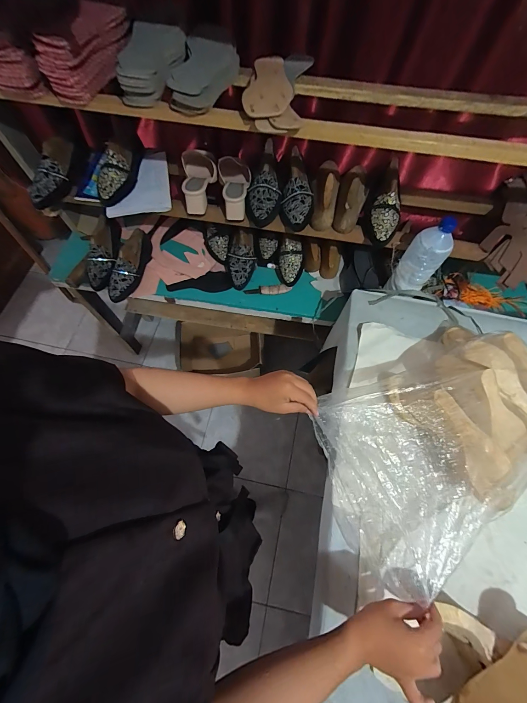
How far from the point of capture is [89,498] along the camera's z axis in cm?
21.4

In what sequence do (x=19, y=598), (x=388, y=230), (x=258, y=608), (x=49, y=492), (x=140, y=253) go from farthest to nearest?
1. (x=258, y=608)
2. (x=140, y=253)
3. (x=388, y=230)
4. (x=49, y=492)
5. (x=19, y=598)

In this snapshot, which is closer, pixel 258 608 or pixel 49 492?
pixel 49 492

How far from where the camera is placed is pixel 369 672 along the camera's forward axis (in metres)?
0.460

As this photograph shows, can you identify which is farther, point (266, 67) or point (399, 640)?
point (266, 67)

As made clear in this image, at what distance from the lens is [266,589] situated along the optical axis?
1110mm

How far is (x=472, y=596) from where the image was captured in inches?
19.47

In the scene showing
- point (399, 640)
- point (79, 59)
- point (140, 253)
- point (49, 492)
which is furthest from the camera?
point (140, 253)

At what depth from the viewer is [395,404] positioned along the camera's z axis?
488mm

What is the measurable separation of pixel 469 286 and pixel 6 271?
1.823 meters

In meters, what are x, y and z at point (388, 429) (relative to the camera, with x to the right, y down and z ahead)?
(0.205, 0.129, 0.476)

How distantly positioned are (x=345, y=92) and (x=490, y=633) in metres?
0.998

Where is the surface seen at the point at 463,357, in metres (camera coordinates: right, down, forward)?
(0.378, 0.012, 0.550)

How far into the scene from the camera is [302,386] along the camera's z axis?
18.79 inches

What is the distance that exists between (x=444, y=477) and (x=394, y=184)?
643 millimetres

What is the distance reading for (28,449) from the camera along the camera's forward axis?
0.198m

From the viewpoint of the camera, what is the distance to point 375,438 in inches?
18.62

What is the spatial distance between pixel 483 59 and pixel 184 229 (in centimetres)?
84.4

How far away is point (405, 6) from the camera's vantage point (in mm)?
549

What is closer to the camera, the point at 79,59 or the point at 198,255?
the point at 79,59

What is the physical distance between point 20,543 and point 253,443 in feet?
4.084

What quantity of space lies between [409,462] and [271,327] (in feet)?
3.060

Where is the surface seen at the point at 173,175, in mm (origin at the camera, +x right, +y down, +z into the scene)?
(-255, -501, 846)
